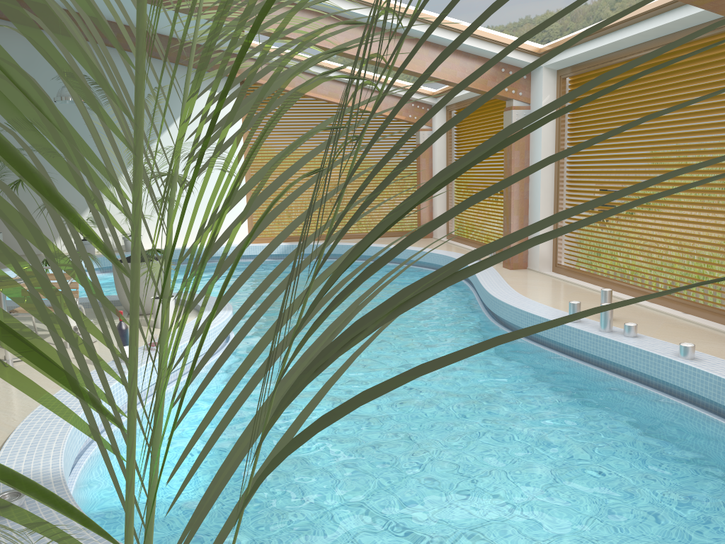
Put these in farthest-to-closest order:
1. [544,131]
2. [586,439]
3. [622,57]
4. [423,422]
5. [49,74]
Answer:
[49,74] → [544,131] → [622,57] → [423,422] → [586,439]

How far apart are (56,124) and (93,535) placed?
9.67 ft

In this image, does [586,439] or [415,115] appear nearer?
[586,439]

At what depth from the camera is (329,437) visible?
4504mm

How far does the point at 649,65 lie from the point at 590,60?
985 millimetres

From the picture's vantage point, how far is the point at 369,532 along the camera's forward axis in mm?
3311

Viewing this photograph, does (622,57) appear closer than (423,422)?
No

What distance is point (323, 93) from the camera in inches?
547

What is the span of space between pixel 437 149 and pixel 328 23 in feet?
19.1

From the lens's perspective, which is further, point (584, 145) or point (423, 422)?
point (423, 422)

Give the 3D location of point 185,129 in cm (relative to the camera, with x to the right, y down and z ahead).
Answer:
(-9, -8, 34)

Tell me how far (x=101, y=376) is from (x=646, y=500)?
3.62m

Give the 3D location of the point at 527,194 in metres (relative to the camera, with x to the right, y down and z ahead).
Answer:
(2.59, -1.22, 9.86)

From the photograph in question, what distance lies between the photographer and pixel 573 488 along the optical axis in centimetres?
371

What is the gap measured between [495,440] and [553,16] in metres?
4.43

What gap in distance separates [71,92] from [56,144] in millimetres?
598

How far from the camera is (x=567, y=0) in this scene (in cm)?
1728

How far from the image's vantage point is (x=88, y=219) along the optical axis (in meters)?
12.7

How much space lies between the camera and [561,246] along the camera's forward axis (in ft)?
31.3

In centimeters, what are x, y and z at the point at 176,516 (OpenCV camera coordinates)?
(-104, 137, 351)

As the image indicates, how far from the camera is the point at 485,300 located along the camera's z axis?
8.11m

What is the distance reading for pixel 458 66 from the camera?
9339 millimetres

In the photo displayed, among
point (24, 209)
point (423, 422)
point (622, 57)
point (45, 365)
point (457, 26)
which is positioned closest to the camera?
point (45, 365)
